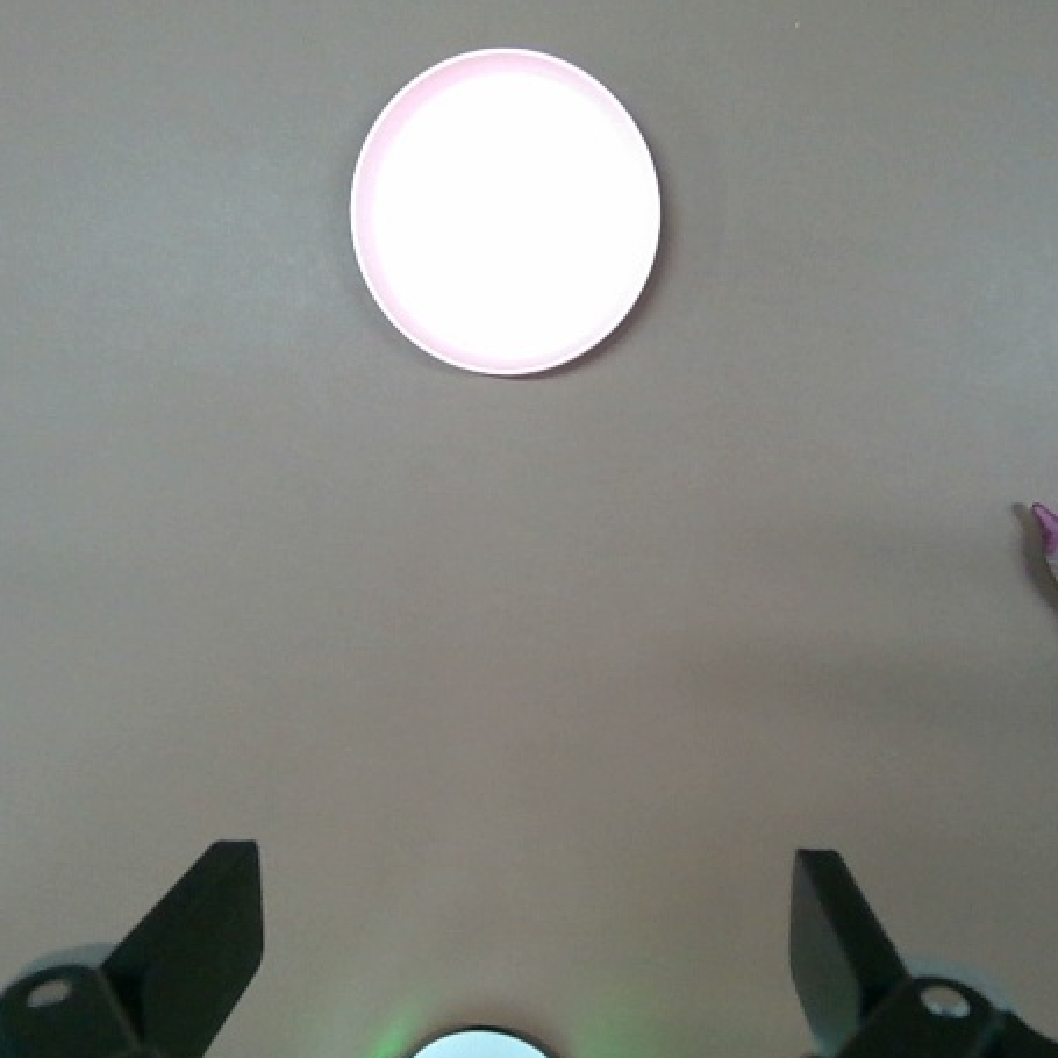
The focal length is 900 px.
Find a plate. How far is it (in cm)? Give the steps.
Pixel: (508, 184)
Opposite edges: (505, 49), (505, 373)
Span in pixels = 373 - 49 = 324 px
Real span ≈ 19.8 cm
Distance = focal length · real span / span in pixels = 900 · 19.8 / 324 = 55.0 cm
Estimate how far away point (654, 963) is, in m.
0.683
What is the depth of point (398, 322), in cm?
58.8
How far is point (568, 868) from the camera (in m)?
0.673
